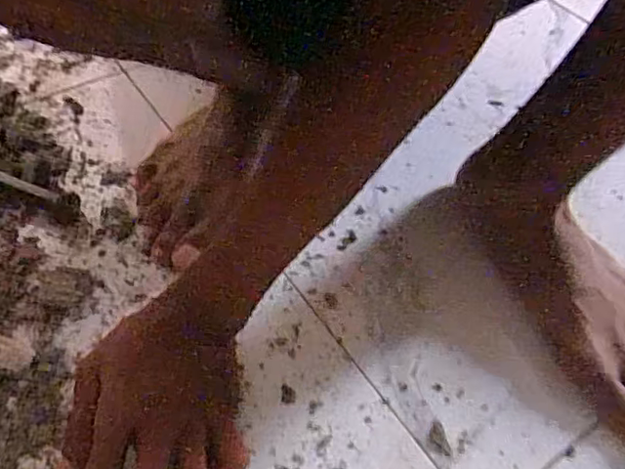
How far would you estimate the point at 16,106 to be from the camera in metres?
0.533

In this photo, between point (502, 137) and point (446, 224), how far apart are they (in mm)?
78

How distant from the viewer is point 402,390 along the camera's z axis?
0.401 metres

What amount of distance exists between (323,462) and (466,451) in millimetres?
93

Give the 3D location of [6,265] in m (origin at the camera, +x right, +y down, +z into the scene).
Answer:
(-0.229, 0.023, 0.435)

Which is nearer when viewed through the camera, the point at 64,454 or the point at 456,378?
the point at 64,454

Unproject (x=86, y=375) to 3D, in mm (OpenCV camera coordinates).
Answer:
(-150, 94, 386)

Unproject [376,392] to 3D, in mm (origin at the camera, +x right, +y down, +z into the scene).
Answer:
(43, 107, 399)

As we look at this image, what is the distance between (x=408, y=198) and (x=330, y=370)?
178 mm

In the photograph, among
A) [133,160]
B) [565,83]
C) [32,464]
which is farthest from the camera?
[133,160]

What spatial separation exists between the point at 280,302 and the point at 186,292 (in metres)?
0.071

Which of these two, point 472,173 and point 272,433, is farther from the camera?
point 472,173

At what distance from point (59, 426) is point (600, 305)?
14.79 inches

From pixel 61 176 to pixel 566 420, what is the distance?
1.410ft

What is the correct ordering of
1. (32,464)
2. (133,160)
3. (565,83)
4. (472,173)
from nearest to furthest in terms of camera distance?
(32,464)
(565,83)
(472,173)
(133,160)

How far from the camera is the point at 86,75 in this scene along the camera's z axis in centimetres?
57.5

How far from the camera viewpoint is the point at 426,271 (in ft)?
1.496

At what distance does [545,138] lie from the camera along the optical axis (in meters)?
0.406

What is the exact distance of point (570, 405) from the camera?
0.398 meters

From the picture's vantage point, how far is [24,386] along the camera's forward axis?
38.0 centimetres

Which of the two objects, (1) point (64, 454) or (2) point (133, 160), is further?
(2) point (133, 160)

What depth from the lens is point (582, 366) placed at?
407 mm

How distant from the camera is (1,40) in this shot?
1.961 feet
